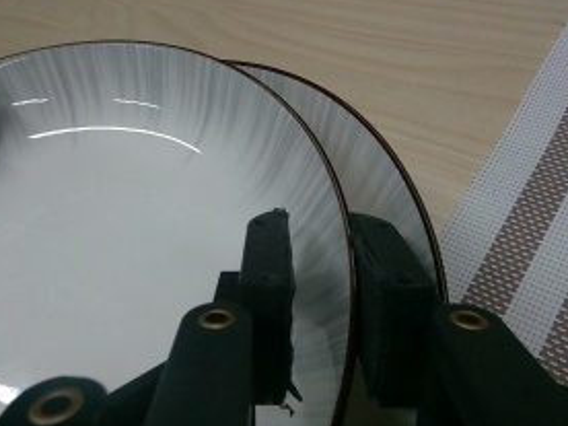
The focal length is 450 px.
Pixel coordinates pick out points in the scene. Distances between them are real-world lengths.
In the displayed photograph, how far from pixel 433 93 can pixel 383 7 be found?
0.215ft

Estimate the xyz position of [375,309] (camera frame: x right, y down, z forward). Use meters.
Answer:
(0.015, 0.016, 0.075)

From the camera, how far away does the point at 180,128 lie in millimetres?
146

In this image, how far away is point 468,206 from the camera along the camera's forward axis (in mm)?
144

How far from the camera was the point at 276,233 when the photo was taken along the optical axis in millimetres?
88

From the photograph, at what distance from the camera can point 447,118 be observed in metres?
0.167

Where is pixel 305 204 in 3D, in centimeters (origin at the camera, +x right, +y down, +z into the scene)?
(0.5, -0.2, 10.6)

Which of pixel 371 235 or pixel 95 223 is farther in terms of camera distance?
pixel 95 223

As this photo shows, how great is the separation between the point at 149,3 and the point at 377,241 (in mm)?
262

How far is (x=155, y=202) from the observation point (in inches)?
5.61

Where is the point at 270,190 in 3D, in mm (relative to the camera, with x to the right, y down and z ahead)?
(-4, -6, 121)

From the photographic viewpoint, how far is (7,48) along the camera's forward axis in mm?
307

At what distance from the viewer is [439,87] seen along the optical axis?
176 millimetres

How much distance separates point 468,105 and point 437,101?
1.1 cm

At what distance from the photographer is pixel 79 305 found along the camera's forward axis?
0.130 metres

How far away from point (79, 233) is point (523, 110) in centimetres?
15.8

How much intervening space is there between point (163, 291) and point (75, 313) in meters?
0.028

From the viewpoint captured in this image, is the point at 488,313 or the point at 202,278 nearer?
the point at 488,313

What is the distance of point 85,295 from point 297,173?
74 mm

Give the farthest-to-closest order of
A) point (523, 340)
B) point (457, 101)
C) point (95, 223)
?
1. point (457, 101)
2. point (95, 223)
3. point (523, 340)

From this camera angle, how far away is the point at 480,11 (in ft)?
0.638

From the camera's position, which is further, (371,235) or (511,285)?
(511,285)

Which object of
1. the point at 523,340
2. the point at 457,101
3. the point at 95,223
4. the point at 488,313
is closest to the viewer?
the point at 488,313
